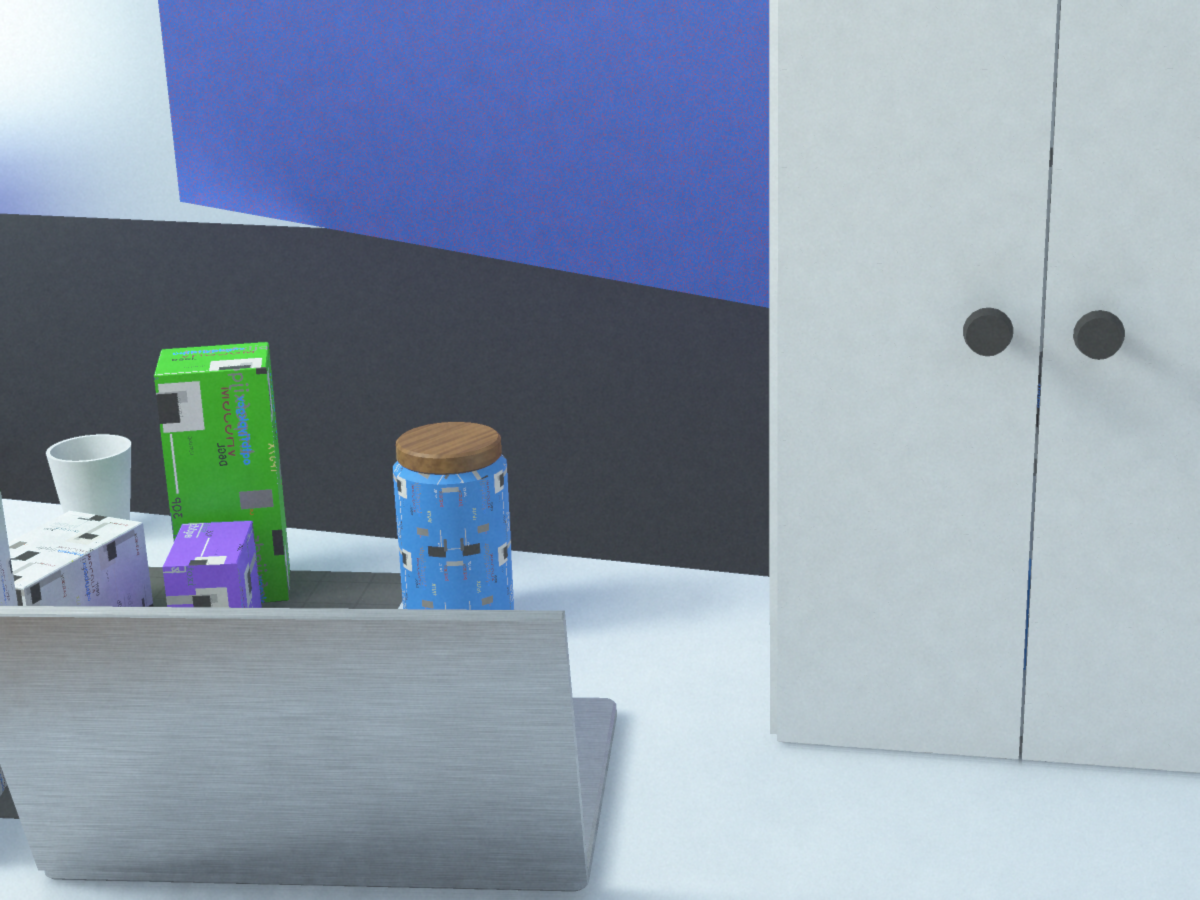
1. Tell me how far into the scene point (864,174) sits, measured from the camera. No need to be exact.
102 centimeters
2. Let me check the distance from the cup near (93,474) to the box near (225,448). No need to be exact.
19 centimeters
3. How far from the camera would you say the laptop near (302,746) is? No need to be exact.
95 centimeters
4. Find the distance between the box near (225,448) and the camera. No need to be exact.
134 centimeters
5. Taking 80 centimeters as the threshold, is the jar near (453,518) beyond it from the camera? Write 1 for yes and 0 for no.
1
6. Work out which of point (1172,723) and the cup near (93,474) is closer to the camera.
point (1172,723)
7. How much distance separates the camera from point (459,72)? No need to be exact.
561 centimeters
